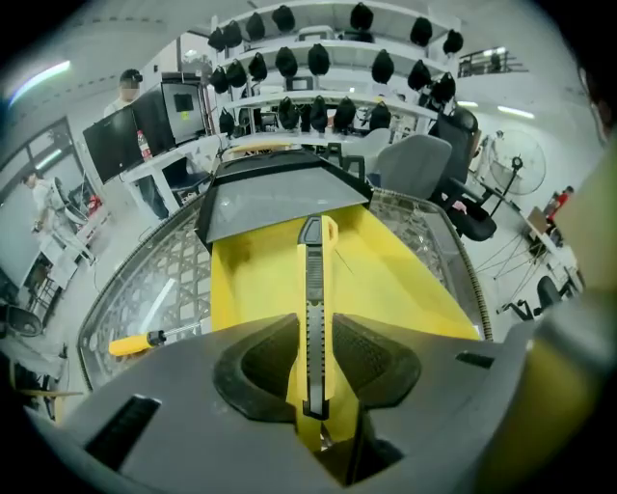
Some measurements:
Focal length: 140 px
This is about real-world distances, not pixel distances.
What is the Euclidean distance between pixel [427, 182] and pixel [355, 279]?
Roughly 37.7 in
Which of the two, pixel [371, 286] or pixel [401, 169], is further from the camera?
Pixel [401, 169]
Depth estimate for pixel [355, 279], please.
Roughly 6.7 in
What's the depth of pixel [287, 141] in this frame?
Roughly 43.4 in
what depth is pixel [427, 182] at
Roughly 28.1 in
